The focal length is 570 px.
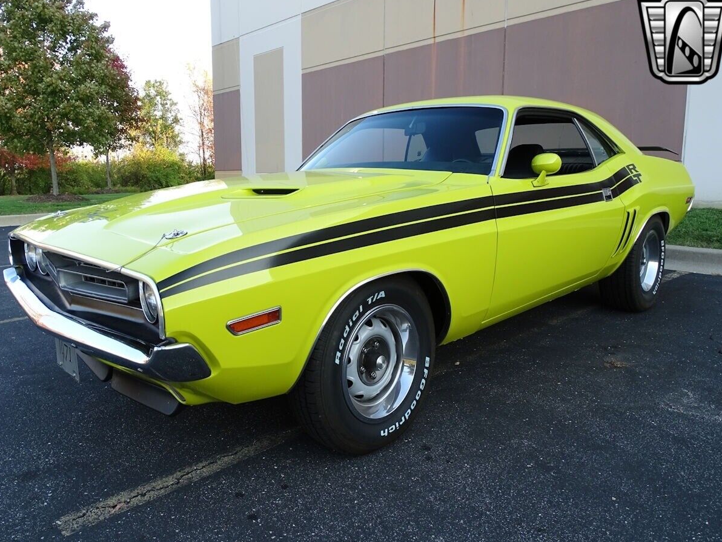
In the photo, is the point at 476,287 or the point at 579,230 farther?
the point at 579,230

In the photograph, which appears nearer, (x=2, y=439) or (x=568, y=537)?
(x=568, y=537)

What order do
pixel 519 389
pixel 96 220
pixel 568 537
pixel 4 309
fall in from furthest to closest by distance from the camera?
pixel 4 309 → pixel 519 389 → pixel 96 220 → pixel 568 537

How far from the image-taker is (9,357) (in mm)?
3737

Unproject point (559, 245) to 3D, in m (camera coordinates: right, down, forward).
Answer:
(1.15, -0.15, 3.34)

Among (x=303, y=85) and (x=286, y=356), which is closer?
(x=286, y=356)

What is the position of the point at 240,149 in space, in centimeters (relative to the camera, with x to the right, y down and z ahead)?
(-394, -396, 1874)

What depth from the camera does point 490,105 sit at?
3431mm

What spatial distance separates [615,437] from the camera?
2613 mm

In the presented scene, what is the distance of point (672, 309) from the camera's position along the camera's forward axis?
470 cm

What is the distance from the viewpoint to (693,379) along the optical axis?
10.7 feet

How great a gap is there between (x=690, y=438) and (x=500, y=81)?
9.11 meters

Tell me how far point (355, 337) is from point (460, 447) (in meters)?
0.70

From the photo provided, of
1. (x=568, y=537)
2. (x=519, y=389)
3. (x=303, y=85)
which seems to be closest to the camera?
(x=568, y=537)

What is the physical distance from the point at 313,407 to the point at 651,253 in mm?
3617

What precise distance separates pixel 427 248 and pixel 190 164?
110 ft

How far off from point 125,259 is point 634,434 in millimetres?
2323

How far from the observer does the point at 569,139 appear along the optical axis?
4.40 meters

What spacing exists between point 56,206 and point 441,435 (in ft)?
47.4

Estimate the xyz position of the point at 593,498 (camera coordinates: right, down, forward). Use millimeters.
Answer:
(874, 854, 2151)

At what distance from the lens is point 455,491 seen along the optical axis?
7.21ft

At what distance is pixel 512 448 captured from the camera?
2.51 meters

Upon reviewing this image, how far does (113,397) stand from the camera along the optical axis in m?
3.13
